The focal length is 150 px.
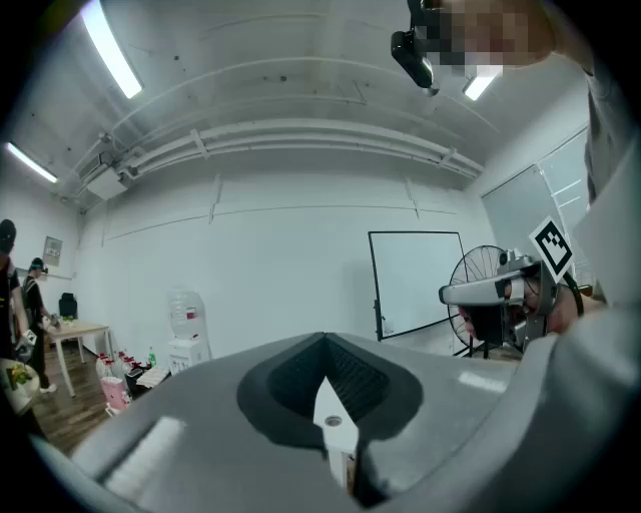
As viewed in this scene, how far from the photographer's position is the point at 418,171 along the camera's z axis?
1.88 meters

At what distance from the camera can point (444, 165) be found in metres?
1.51

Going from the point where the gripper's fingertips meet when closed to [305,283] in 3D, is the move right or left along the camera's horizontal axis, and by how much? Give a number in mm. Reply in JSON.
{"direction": "left", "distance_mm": 150}

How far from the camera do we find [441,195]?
1825 millimetres

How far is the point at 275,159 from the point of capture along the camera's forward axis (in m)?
1.66

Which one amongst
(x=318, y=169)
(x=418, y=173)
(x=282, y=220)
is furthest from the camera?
(x=418, y=173)

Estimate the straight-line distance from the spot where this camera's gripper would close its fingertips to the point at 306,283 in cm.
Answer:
130.0

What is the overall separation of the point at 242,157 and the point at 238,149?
455 mm

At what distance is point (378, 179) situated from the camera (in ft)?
5.71

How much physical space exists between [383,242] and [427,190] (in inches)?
56.44

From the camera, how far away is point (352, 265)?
1.47 metres

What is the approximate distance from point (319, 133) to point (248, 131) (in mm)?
700

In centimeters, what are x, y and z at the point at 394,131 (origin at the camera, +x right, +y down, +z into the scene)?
(73.8, -128.1, 117.7)

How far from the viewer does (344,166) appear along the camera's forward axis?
172.7cm

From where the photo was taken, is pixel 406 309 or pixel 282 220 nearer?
pixel 406 309

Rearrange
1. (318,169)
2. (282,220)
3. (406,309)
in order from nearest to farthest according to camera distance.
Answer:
(406,309) → (282,220) → (318,169)

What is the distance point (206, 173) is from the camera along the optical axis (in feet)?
5.02

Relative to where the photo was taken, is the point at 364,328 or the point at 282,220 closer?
the point at 364,328

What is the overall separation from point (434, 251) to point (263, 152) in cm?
229.9

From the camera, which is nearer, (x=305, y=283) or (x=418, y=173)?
(x=305, y=283)

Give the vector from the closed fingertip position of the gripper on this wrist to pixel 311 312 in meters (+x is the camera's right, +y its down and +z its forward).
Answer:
(-0.093, 0.446, 1.230)

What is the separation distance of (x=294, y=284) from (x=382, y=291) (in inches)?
30.13

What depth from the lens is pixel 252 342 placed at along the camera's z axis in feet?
4.01

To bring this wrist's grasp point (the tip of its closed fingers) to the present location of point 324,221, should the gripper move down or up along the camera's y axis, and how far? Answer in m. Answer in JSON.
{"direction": "up", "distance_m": 0.426}

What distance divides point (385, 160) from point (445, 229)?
1.27 metres

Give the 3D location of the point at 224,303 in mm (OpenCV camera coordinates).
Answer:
(-918, 432, 1267)

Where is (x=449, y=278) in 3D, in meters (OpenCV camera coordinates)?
(1.267, 0.200, 1.227)
